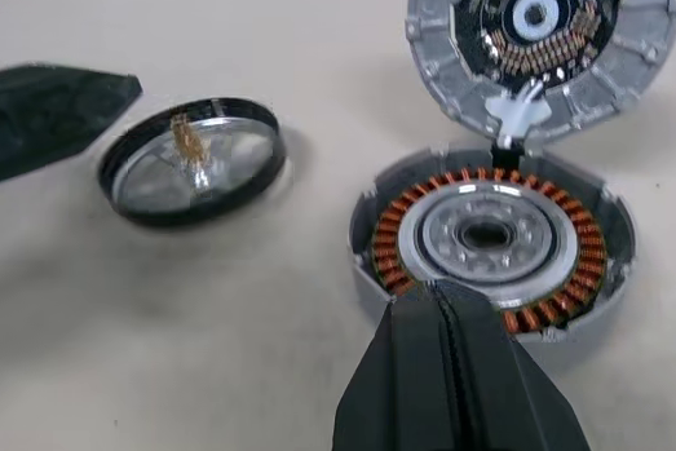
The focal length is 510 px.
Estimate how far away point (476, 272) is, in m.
0.158
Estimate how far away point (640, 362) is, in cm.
15.6
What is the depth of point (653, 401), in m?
0.147
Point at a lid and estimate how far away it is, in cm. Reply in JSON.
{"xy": [540, 31], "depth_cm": 17.9}
